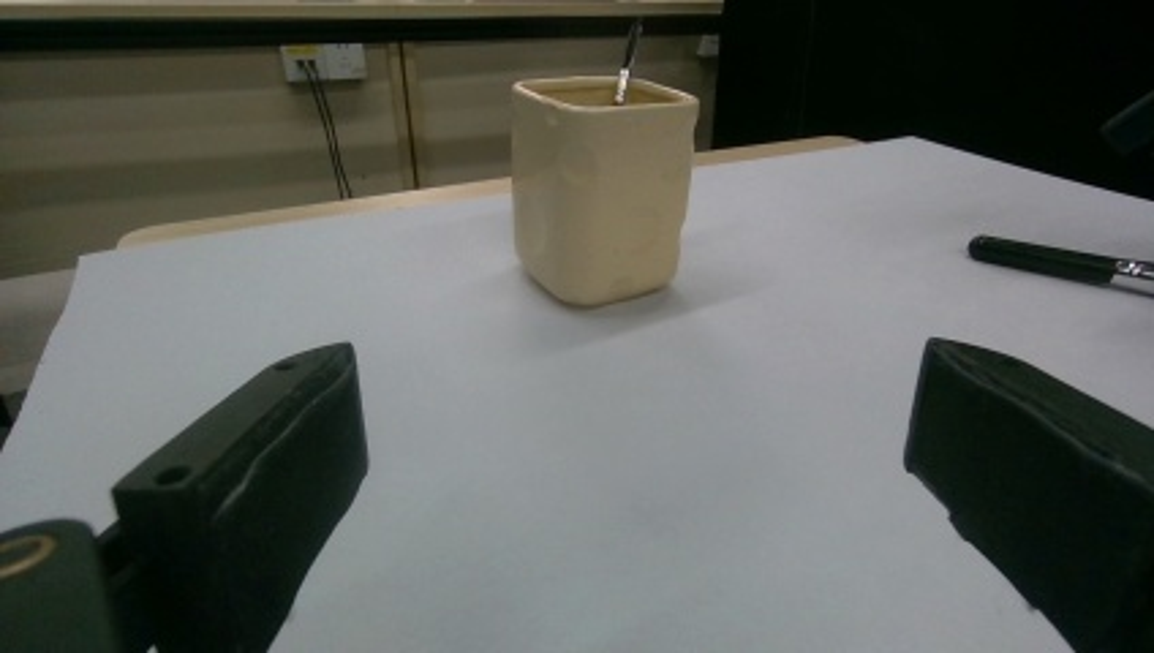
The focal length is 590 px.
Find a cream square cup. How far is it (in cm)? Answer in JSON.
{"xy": [602, 156], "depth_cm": 27.9}
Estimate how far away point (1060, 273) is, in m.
0.381
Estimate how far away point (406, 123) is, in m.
1.456
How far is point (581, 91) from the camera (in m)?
0.341
